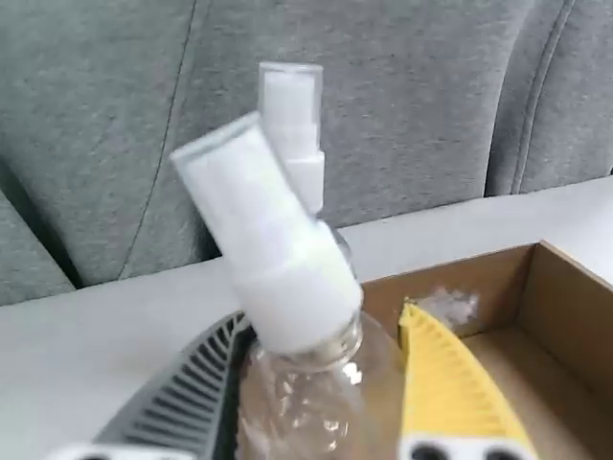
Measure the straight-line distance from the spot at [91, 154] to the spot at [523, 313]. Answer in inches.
10.0
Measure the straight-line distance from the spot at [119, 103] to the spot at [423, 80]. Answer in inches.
7.3
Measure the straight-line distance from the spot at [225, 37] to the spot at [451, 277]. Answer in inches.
6.7
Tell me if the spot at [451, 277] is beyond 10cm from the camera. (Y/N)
Y.
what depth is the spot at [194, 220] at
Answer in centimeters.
29.9
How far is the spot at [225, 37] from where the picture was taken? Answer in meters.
0.230
